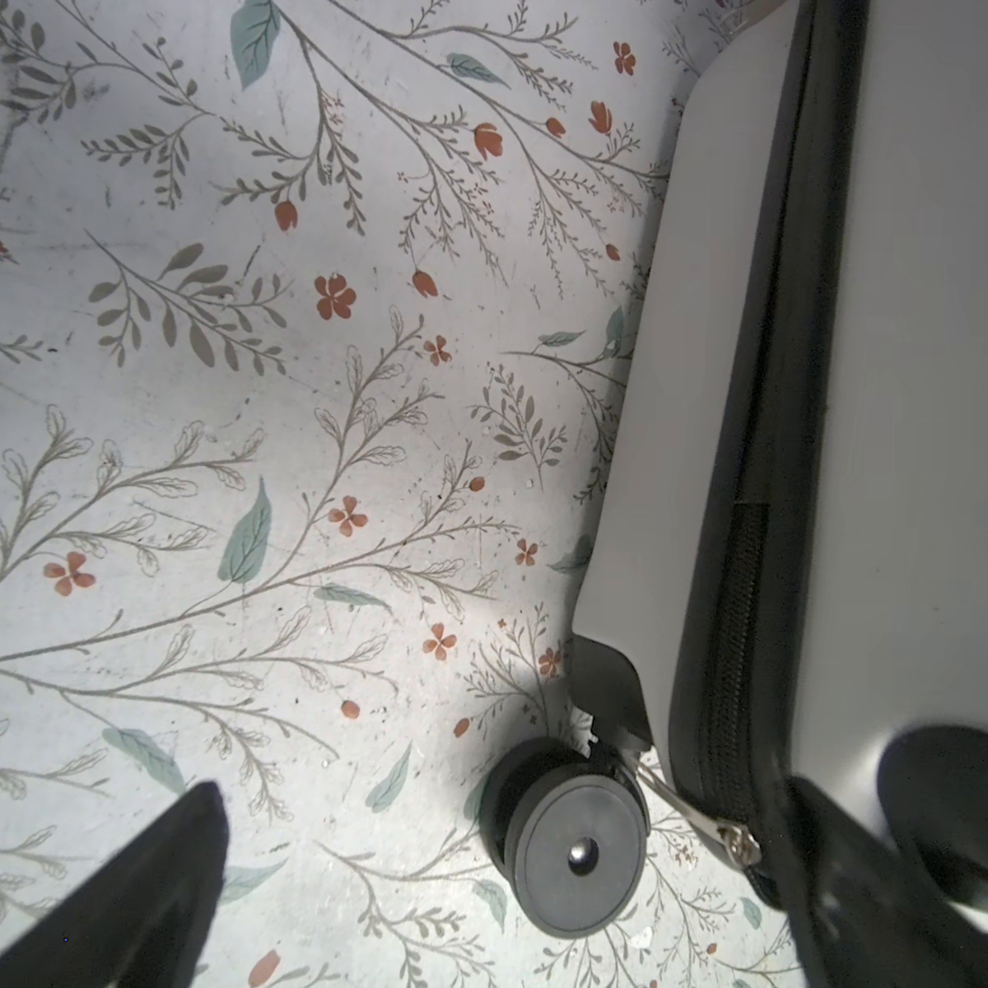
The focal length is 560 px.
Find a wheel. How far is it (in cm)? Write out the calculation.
Position in the image: (566, 825)
Endpoints: (501, 872), (638, 790)
Size in pixels = sqrt((638 - 501)^2 + (872 - 790)^2) = 160 px
Real size: about 6.1 cm
Depth = focal length * real size / size in pixels = 560 * 6.1 / 160 = 21.4 cm
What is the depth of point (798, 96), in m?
0.20
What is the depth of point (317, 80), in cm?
21.5
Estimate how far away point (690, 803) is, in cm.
17.6
